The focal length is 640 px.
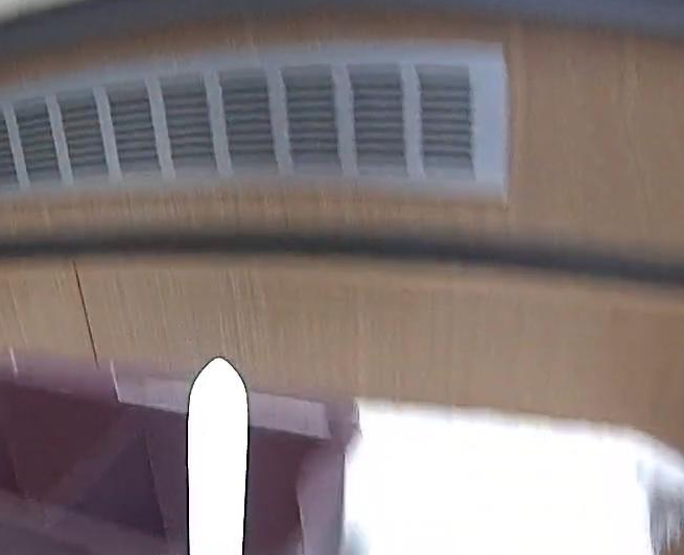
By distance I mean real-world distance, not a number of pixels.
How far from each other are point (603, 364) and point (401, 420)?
13.6cm

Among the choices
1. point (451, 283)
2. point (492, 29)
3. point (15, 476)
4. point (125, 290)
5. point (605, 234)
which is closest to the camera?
point (15, 476)

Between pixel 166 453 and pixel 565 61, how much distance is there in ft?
0.930

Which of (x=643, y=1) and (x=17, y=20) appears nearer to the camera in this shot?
(x=643, y=1)

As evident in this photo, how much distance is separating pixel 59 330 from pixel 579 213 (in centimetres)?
37.2

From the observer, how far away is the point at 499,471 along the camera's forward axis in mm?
357

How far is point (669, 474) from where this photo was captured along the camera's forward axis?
37.9 cm

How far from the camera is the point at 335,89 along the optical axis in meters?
0.352

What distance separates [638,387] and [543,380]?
65 mm

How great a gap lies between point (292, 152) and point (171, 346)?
0.550ft

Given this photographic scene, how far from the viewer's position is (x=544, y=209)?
0.355m

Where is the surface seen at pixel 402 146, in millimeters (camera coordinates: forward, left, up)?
(357, -35, 74)

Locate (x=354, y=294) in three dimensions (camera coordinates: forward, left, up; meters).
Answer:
(0.399, -0.008, -0.010)

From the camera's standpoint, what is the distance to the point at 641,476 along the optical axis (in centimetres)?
35.1

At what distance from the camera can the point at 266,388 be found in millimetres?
437

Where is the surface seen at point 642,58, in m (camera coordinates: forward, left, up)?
(0.311, -0.166, 0.125)

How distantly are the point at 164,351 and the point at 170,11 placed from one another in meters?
0.234

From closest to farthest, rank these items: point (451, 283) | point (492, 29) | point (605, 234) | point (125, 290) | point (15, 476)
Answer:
point (15, 476) → point (492, 29) → point (605, 234) → point (451, 283) → point (125, 290)

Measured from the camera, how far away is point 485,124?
1.130 ft

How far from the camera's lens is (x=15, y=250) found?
0.445m

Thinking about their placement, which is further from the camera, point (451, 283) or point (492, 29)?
point (451, 283)

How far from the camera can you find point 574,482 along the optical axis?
0.345 metres
